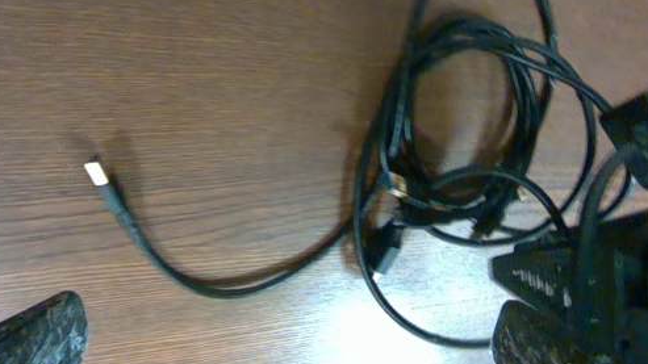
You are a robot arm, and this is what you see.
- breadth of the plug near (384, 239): 0.02 metres
